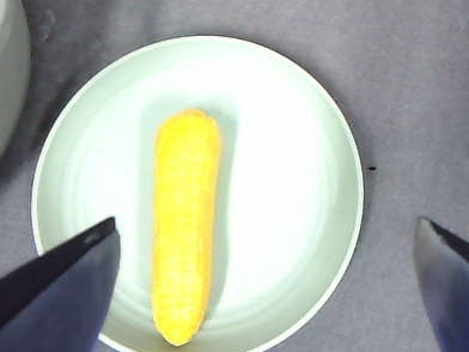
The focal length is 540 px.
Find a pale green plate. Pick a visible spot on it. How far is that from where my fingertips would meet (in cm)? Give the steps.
Where the fingertips would meet: pixel (267, 230), depth ≈ 13.4 cm
Pale green plate: pixel (288, 206), depth ≈ 34.5 cm
Ahead = object depth − fingertip depth = 34.5 − 13.4 = 21.1 cm
Right of the fingertips ≈ 1.3 cm
Down from the fingertips ≈ 2.5 cm
Distance = √(ahead² + right² + down²) = √(21.1² + 1.3² + 2.5²) = 21.3 cm
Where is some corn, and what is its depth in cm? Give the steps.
Position in the image: (188, 149)
Opposite edges: (177, 345), (190, 111)
Span in the image = √((190 − 177)² + (345 − 111)²) = 234 px
Actual span ≈ 13.4 cm
Distance from the camera = focal length × actual span ÷ span in the image = 540 × 13.4 ÷ 234 = 30.9 cm
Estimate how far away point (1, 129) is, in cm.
32.4
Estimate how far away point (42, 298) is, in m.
0.092
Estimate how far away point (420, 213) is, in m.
0.346
